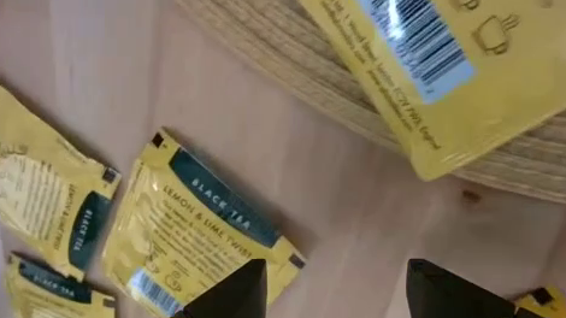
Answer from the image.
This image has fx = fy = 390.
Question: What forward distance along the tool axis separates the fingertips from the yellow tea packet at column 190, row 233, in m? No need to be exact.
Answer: 0.03

